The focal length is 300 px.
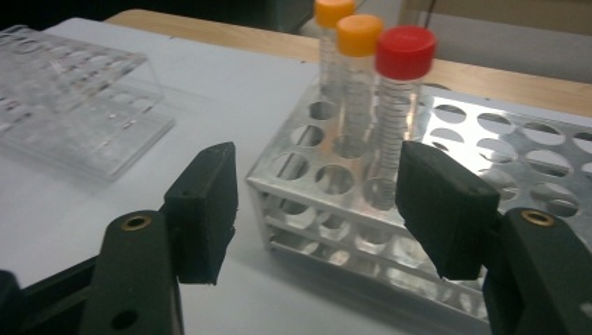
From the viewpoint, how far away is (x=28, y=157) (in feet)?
0.890

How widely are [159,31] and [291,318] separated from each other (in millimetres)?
485

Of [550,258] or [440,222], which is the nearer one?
[550,258]

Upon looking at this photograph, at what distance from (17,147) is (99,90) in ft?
0.467

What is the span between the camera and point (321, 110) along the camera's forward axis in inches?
7.37

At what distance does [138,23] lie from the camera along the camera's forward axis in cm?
50.9

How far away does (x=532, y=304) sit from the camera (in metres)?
0.054

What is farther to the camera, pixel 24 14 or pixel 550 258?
pixel 24 14

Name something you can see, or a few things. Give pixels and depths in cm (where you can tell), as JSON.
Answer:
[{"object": "clear rack", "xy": [69, 98]}, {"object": "foremost orange-capped tube", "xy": [359, 39], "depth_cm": 12.9}, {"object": "metal rack", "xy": [489, 126], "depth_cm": 16.6}]

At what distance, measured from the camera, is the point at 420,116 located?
17.3cm

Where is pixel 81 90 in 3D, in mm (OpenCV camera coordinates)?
(-151, -55, 213)

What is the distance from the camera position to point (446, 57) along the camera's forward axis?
1.690m

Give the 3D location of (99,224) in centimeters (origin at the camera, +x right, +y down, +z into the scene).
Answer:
(-14.3, 4.2, 22.1)

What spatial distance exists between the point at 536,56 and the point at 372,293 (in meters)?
2.091

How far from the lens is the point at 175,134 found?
0.284m

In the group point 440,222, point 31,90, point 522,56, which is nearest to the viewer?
point 440,222

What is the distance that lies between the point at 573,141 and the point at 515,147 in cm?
3.1

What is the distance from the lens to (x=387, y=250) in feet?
0.480
